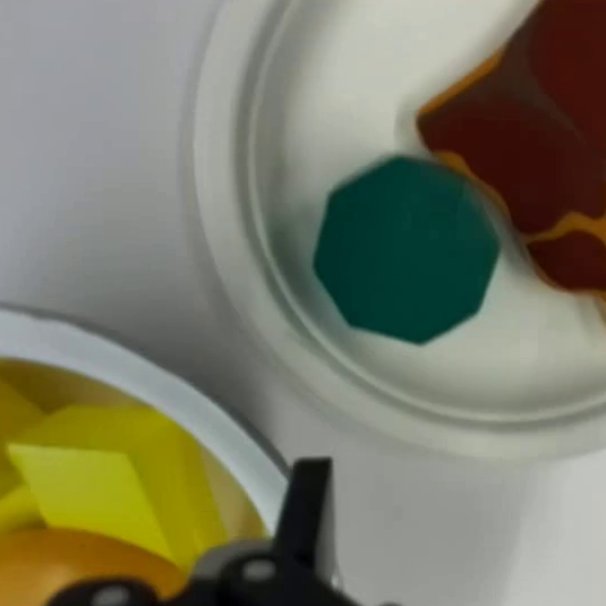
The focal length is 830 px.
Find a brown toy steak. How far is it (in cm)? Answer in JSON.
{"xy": [571, 125], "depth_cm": 19.9}
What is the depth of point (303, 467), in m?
0.148
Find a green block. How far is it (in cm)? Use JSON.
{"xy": [406, 255], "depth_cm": 20.5}
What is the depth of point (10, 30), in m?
0.202
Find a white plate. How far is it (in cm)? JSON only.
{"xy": [526, 385], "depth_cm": 23.2}
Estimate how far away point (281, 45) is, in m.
0.196
